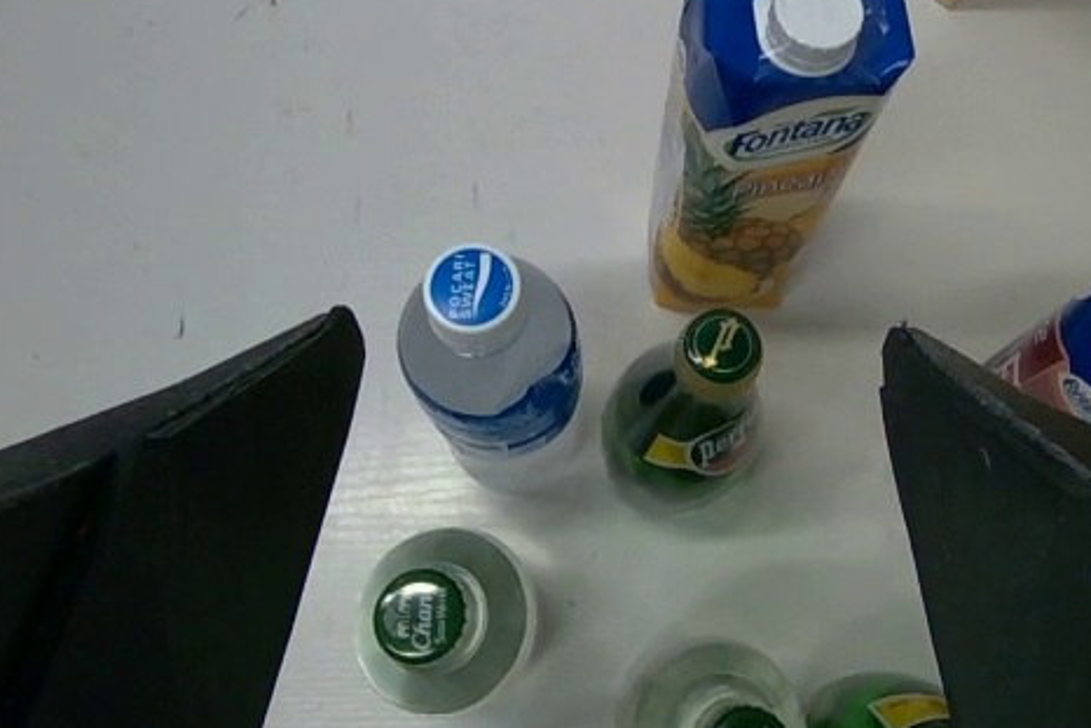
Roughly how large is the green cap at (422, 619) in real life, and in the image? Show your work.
Real size ≈ 2.7 cm
Edges: (388, 585), (451, 648)
Size in the image = √((451 − 388)² + (648 − 585)²) = 89 px
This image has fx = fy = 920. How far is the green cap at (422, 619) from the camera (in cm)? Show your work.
Distance from the camera = focal length × real size / size in the image = 920 × 2.7 / 89 = 27.9 cm
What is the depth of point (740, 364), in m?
0.294
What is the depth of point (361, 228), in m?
0.500
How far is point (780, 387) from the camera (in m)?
0.485
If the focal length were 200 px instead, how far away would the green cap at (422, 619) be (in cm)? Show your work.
Distance from the camera = focal length × real size / size in the image = 200 × 2.7 / 89 = 6.1 cm
